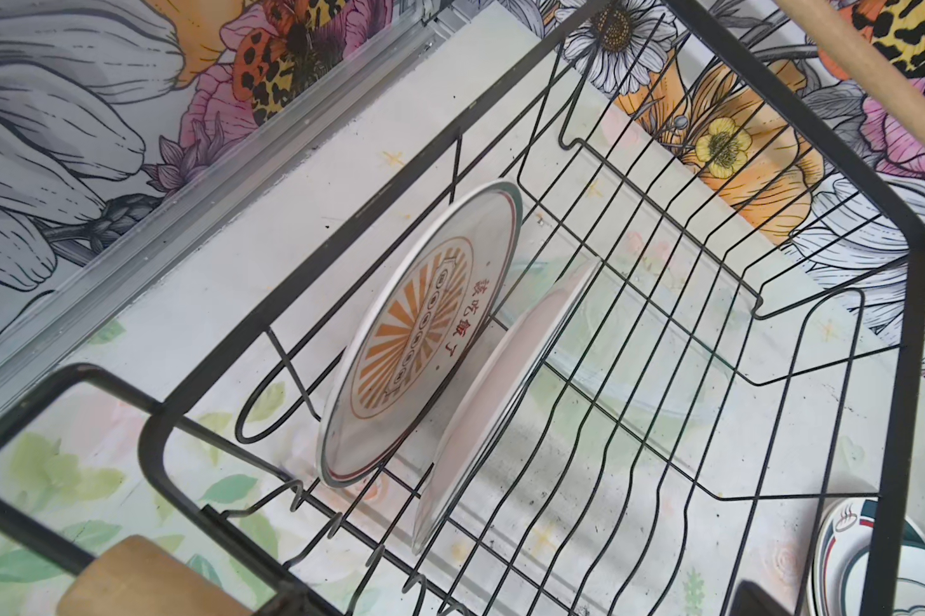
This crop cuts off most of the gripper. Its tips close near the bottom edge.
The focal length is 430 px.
Work out how much the end effector should move sideways and vertically to point at the cream floral plate at 429,313.
A) 2 inches to the right, 0 inches up B) 2 inches to the left, 0 inches up
B)
how far do the fingers have to go forward to get to the dish rack at 671,294
A) 14 inches B) 27 inches
A)
How far does the TCP still need to travel forward to reach the level of the cream floral plate at 429,313?
A) 1 inch B) 4 inches C) 7 inches D) 2 inches
C)
Please say whether the dish rack at 671,294 lies to the right of the robot's hand.
A) Yes B) No
A)
